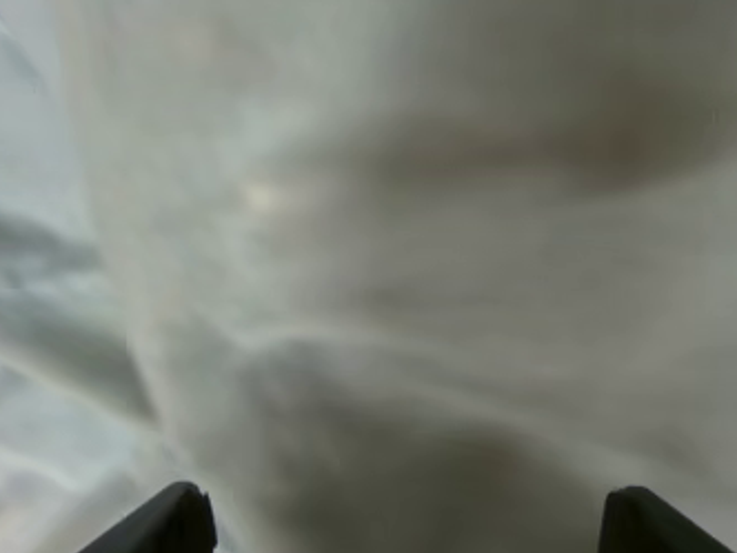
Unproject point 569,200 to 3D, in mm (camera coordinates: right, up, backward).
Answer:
(47, 18, -166)

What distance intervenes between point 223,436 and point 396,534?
0.06 meters

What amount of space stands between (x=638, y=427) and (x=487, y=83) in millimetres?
94

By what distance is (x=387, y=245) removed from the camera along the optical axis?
174 mm

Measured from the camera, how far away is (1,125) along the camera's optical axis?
7.60 inches

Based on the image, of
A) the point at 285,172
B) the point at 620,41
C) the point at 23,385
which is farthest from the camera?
the point at 23,385

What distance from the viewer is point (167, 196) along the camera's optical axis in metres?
0.18

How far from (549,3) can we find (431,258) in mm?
63

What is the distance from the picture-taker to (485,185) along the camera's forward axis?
0.547ft

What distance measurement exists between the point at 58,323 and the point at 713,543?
186mm

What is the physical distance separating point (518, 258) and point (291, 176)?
2.26 inches

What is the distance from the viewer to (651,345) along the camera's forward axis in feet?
0.57

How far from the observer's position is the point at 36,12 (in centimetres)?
17.9

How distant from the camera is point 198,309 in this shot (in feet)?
0.62

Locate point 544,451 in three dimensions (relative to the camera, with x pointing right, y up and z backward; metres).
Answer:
(0.046, -0.045, -0.185)

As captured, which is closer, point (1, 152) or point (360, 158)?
point (360, 158)

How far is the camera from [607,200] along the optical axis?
16.4 centimetres

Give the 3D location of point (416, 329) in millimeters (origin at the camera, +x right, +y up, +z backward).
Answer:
(12, -13, -179)

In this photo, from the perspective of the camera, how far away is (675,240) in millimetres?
165

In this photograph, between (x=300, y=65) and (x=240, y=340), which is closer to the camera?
(x=300, y=65)

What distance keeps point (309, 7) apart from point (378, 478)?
121mm

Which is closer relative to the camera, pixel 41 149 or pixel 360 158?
pixel 360 158

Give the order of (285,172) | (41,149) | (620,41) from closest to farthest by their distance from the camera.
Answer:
(620,41) < (285,172) < (41,149)
